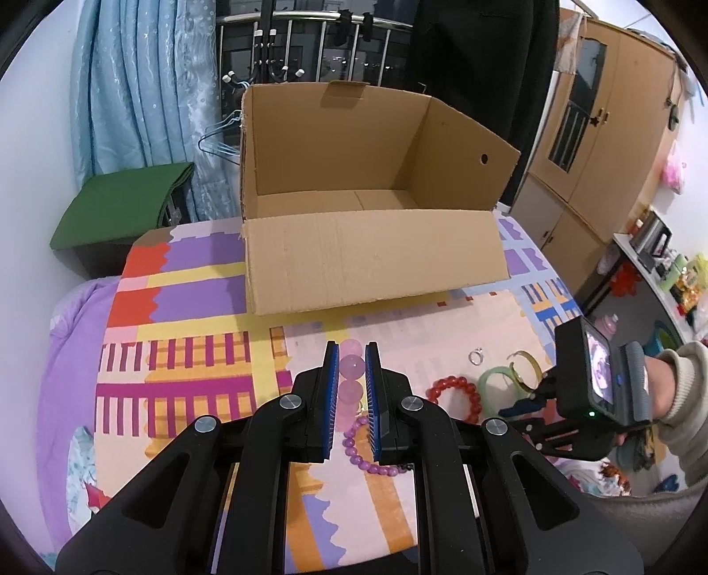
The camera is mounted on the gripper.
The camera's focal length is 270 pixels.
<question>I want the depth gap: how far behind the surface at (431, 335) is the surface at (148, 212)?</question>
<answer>About 22.3 cm</answer>
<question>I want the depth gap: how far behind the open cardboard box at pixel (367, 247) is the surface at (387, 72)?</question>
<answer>About 58.0 cm</answer>
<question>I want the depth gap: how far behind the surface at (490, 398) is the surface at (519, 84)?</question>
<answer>About 18.8 cm</answer>
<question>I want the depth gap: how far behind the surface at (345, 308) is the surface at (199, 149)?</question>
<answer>About 37.3 cm</answer>
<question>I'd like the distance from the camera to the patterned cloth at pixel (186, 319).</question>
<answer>About 29.6 cm</answer>
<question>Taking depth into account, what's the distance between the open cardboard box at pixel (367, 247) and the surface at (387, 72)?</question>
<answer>About 102.7 cm</answer>
